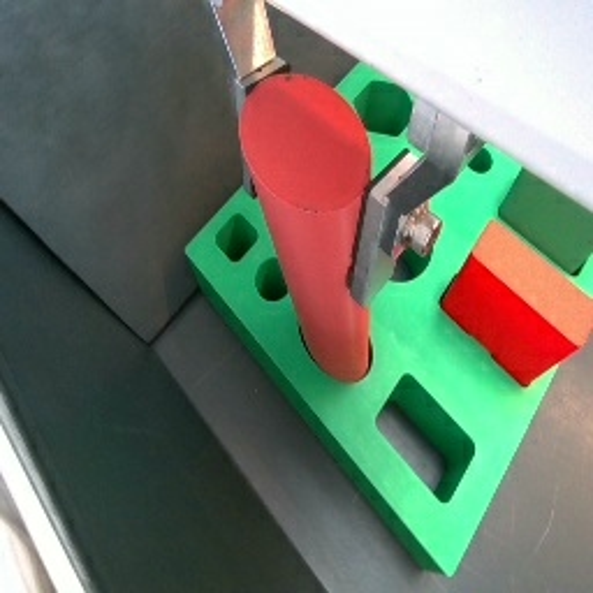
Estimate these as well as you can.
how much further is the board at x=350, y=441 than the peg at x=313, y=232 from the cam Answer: It's 0.097 meters deeper.
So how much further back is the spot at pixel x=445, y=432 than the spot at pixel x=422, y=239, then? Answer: By about 0.129 meters.
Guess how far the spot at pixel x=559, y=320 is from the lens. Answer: 0.182 meters.
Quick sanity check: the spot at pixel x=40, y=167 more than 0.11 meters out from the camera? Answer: Yes.
